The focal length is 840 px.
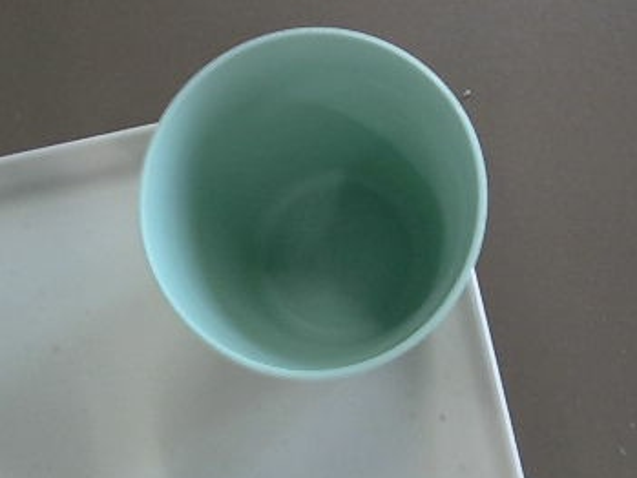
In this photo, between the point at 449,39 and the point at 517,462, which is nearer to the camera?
the point at 517,462

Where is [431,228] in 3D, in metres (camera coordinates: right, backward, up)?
(0.032, -0.241, 0.003)

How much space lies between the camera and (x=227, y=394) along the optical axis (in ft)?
0.852

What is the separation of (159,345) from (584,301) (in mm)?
131

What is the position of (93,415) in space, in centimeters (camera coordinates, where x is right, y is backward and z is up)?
(-7.0, -26.3, -5.5)

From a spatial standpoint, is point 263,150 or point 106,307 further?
point 106,307

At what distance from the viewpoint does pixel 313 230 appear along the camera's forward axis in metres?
0.261

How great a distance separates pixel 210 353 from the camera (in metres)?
0.262

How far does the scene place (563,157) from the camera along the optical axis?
261mm

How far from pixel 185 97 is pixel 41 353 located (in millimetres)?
122

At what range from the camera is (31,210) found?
0.277 metres

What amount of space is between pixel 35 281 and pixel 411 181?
0.126 m

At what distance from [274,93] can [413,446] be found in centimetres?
11.3

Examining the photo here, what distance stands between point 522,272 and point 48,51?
0.174 metres

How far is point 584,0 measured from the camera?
10.58 inches

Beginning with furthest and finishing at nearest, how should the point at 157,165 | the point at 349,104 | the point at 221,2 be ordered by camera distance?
the point at 221,2
the point at 349,104
the point at 157,165

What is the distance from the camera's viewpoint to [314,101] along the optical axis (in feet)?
0.700

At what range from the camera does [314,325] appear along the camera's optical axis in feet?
0.838

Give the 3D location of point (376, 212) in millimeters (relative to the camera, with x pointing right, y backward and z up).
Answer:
(18, -258, 8)

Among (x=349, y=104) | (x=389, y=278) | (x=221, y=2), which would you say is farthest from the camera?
(x=221, y=2)

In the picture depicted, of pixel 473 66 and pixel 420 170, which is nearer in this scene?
pixel 420 170

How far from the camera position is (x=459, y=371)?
252 millimetres

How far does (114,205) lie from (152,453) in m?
0.080
